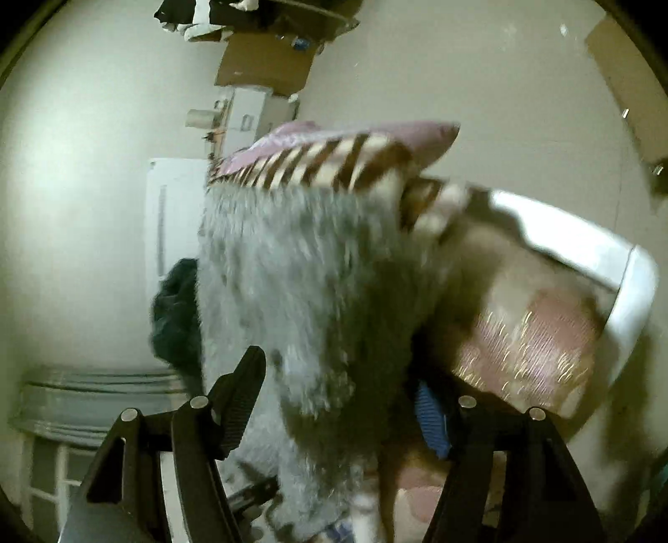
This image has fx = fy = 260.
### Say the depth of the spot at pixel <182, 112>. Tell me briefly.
Somewhere near 1.25 meters.

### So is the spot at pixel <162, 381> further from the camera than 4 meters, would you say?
no

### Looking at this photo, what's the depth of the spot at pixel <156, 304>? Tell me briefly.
The depth is 1.39 meters.

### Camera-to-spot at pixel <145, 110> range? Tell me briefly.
It's 1.09 meters away.

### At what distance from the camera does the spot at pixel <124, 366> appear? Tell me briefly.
1.63 meters.

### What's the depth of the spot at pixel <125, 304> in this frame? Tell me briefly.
Approximately 1.51 meters.

